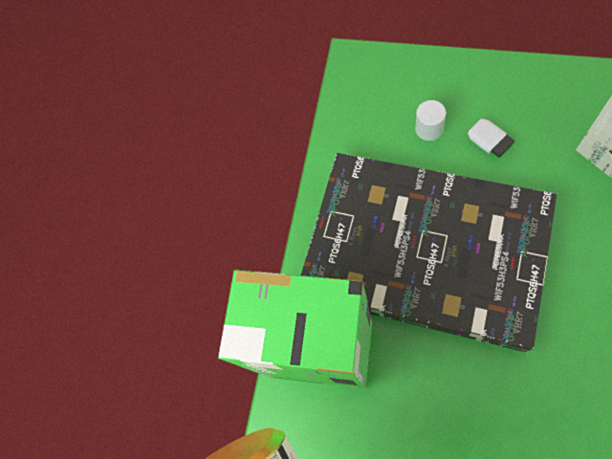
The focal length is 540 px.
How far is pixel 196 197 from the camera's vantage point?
4.189 feet

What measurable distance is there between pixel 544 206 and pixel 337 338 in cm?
25.4

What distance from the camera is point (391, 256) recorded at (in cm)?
47.9

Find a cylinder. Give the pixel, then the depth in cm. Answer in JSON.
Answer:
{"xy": [430, 120], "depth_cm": 51.5}

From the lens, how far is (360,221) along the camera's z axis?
0.49 m

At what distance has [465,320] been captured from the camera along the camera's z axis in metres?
0.45

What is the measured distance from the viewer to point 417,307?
460mm

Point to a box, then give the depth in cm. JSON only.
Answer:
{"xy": [298, 328], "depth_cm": 34.0}

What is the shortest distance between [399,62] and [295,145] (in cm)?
71.4

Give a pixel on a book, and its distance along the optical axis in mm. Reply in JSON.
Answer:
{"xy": [436, 248], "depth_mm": 475}

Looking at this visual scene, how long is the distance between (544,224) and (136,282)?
0.97 metres

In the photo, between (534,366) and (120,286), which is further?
(120,286)

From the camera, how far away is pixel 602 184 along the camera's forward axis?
0.50m

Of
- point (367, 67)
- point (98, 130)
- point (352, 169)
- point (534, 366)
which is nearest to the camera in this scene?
point (534, 366)

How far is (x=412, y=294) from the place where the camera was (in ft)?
1.52

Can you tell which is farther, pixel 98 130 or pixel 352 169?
pixel 98 130

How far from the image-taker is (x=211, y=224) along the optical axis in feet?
4.09

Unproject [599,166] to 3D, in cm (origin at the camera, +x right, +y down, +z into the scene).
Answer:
(27.9, -6.0, 50.3)

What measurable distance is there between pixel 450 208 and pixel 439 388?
0.16 meters

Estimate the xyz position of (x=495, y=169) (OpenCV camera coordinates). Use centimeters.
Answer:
(18.6, -5.9, 52.1)
